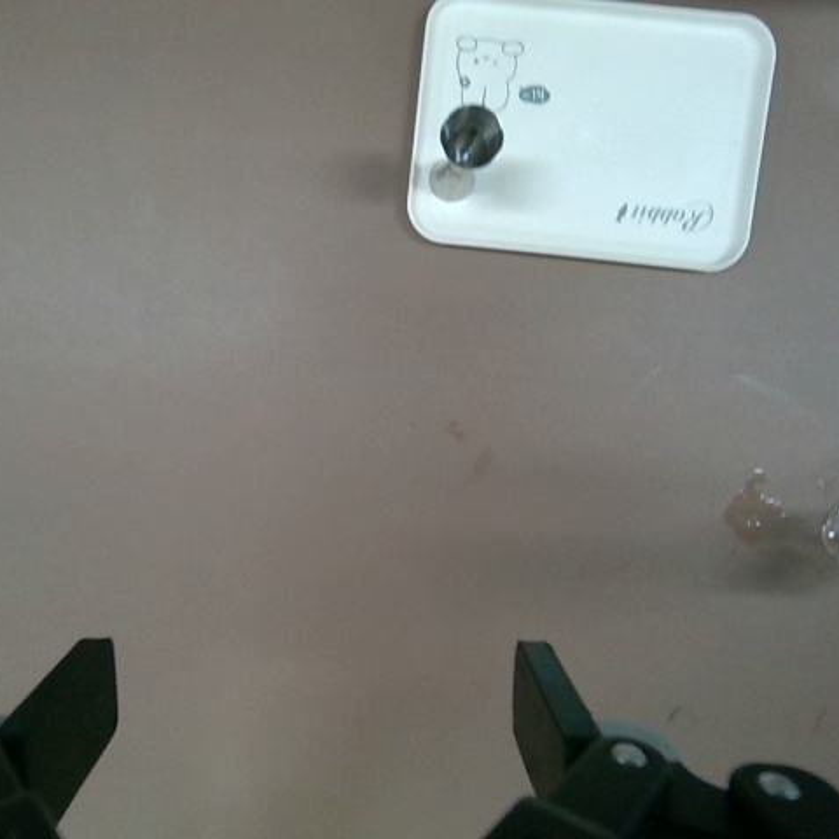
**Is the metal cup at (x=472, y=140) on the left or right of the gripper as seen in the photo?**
Right, that's it.

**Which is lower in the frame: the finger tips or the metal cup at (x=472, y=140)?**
In the frame, the finger tips appear lower than the metal cup at (x=472, y=140).

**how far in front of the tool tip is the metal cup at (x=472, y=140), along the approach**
Something like 357 millimeters.

